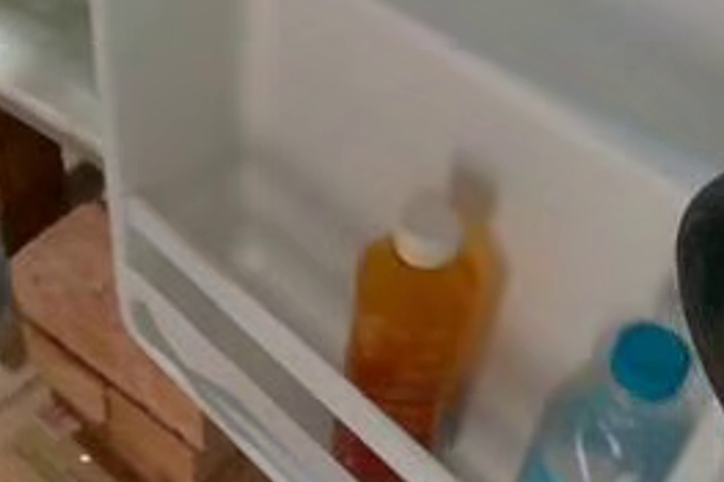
To grasp the blue cap at (648, 364), the gripper must open about 28 millimeters.
For the orange juice bottle at (417, 309) versus the blue cap at (648, 364), closer to the camera is the blue cap.
